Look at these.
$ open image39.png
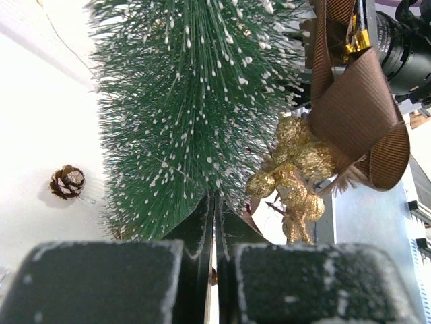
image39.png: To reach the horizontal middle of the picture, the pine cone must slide right.
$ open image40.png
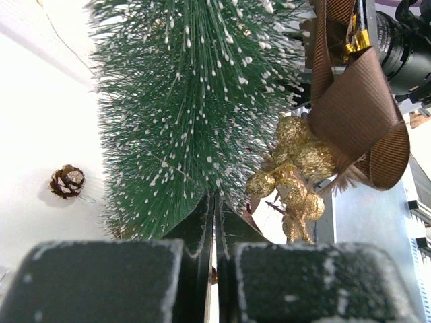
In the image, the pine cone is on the left.
